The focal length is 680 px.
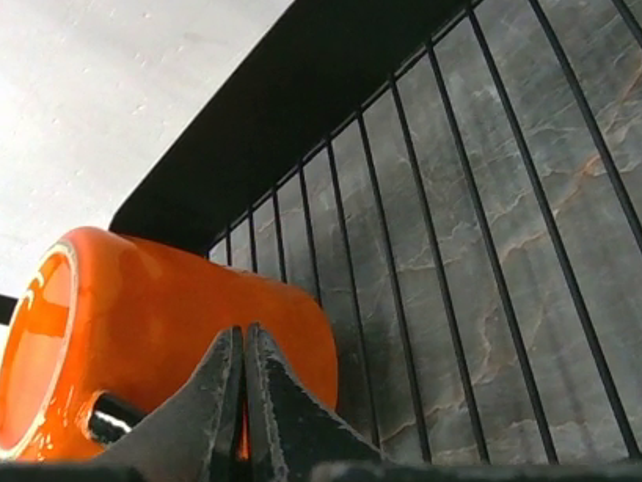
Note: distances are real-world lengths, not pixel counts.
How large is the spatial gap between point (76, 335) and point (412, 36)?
0.496 ft

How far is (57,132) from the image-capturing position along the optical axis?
41.8 centimetres

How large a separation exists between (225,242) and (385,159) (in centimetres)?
8.8

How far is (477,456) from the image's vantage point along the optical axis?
0.653ft

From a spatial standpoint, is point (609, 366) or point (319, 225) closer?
point (609, 366)

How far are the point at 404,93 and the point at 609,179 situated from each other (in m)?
0.096

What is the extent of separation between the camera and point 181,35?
1.156 ft

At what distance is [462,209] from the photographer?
0.235 metres

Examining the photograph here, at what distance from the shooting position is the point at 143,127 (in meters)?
0.415

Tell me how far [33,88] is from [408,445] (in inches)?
11.73

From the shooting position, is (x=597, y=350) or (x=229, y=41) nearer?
(x=597, y=350)

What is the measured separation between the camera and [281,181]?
0.947 feet

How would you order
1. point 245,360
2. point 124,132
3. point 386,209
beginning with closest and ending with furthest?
1. point 245,360
2. point 386,209
3. point 124,132

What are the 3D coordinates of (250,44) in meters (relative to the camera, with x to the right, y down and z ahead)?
(-0.038, -0.103, 0.358)

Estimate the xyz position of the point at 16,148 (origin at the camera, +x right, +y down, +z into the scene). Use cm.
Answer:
(-20.0, -6.1, 43.0)

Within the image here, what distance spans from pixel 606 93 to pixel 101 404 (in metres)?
0.165

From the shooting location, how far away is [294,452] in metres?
0.080

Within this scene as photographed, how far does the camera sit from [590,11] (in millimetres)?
218

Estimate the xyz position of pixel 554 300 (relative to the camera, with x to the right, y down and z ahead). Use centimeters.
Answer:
(6.5, 1.7, 19.6)

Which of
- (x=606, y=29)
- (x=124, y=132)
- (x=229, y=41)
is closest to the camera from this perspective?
(x=606, y=29)

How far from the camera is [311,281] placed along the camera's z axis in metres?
0.285

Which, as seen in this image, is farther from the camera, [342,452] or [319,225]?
[319,225]

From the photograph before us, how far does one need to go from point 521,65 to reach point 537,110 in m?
0.020
